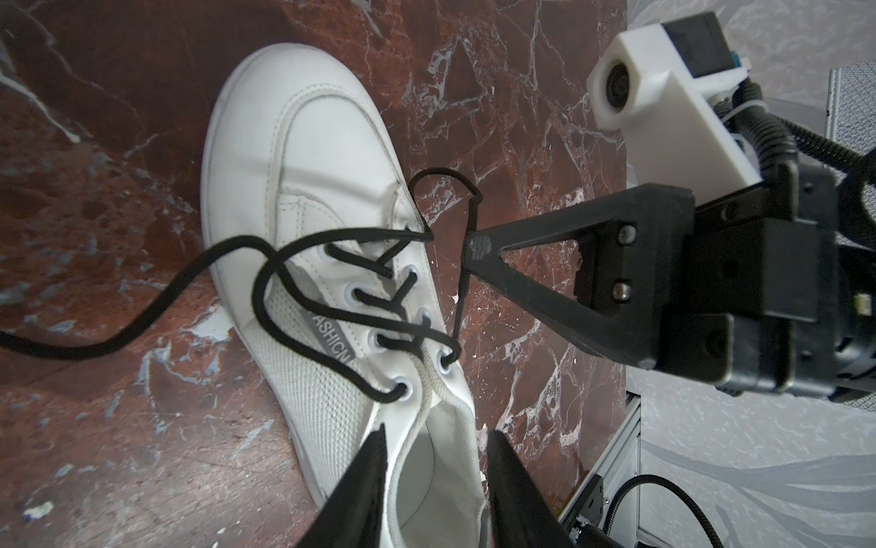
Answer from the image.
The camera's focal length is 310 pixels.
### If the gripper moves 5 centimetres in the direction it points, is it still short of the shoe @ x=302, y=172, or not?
Yep

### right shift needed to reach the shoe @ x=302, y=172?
Nope

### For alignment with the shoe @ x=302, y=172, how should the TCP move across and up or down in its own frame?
Left 5.0 centimetres; up 6.7 centimetres

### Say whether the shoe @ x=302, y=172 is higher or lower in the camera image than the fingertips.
Higher

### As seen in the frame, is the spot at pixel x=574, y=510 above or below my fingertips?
Below

